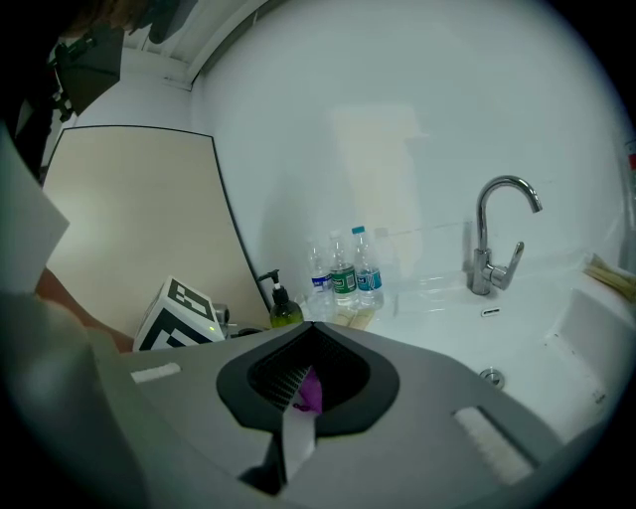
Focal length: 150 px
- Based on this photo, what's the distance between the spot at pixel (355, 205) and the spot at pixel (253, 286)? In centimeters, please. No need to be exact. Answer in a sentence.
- As the crow flies, the spot at pixel (355, 205) to the spot at pixel (253, 286) is 60 cm.
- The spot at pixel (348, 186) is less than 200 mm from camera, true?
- no
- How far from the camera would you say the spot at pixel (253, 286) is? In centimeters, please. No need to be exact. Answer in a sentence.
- In camera coordinates, the spot at pixel (253, 286) has a depth of 70 cm.
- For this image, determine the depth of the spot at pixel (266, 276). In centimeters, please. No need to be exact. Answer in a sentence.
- The camera sees the spot at pixel (266, 276) at a depth of 25 cm.
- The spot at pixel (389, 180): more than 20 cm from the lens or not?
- yes
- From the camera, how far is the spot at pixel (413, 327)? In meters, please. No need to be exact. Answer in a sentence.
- Along the camera's viewing axis, the spot at pixel (413, 327) is 0.29 m out.
